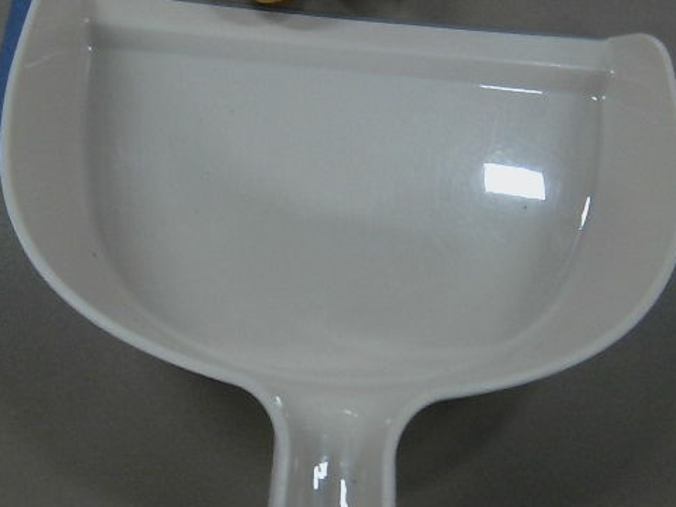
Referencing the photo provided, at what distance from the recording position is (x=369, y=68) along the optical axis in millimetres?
268

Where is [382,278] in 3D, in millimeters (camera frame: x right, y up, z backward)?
(16, -9, -241)

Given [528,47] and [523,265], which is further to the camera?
[528,47]

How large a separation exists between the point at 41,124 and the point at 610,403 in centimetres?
22.5

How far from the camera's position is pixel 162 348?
0.18m

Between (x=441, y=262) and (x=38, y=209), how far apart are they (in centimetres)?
14.1

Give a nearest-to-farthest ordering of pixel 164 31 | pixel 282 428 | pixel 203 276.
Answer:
pixel 282 428 < pixel 203 276 < pixel 164 31

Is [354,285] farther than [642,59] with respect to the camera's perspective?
No

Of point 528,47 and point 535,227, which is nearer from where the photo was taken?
point 535,227

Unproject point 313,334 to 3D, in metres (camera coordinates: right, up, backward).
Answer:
(-0.009, -0.029, -0.232)

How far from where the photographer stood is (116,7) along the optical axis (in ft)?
0.87

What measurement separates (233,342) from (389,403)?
0.07 m

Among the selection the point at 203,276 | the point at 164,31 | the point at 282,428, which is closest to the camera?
the point at 282,428

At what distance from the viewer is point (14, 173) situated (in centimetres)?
21.0

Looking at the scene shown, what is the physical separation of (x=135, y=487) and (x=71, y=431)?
0.03 metres

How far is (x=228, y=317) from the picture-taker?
23.2cm

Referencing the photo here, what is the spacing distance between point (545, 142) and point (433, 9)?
0.245 ft

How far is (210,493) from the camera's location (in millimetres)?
214

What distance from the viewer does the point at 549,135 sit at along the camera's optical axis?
26.5 cm

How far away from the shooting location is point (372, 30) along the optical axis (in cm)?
27.3

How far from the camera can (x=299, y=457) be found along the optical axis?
0.18 m

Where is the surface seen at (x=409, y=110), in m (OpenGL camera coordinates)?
(0.028, 0.057, -0.264)
